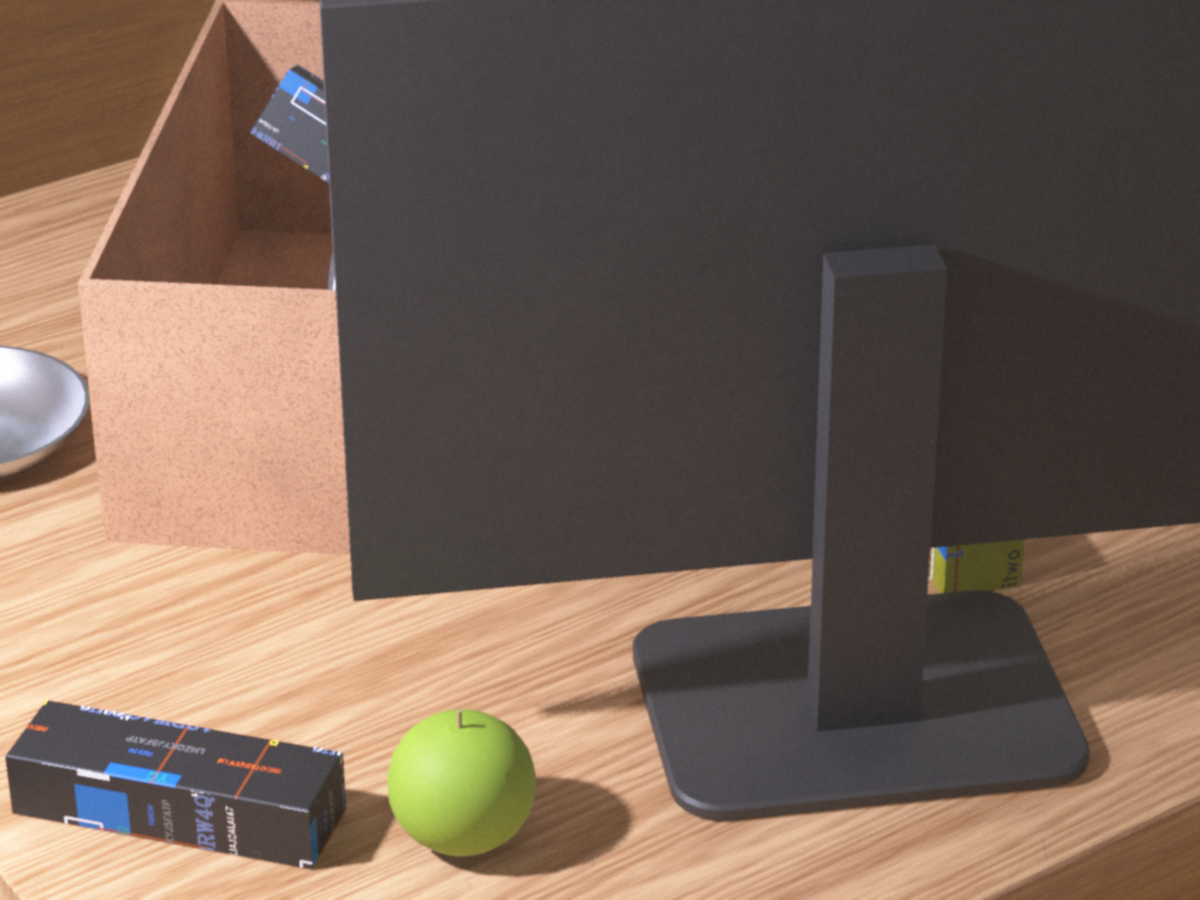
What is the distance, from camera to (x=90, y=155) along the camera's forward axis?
13.476 ft

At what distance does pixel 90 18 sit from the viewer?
446.3 cm

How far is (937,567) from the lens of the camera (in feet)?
5.909

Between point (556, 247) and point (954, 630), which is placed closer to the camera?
point (556, 247)

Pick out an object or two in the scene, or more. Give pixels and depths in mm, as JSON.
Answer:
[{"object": "box", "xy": [177, 783], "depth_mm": 1599}]

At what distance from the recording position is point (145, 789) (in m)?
1.604

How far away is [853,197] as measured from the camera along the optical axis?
154.5cm

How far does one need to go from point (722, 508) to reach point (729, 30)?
0.263m

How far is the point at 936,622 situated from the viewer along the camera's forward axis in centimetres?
176.2

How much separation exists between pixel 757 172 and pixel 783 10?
8.3 cm

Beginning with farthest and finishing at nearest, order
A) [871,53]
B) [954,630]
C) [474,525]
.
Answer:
1. [954,630]
2. [474,525]
3. [871,53]

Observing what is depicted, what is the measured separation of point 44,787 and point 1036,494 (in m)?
0.526

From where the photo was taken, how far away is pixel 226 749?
162.3cm

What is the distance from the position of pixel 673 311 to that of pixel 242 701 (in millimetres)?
342

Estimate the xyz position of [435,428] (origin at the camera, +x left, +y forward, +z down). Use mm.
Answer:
(80, 1576, -11)

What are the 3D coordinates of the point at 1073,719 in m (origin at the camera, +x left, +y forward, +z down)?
(-0.248, 1.687, 0.141)

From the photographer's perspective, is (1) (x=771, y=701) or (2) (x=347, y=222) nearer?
(2) (x=347, y=222)

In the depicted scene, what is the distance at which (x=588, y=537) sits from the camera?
1624mm
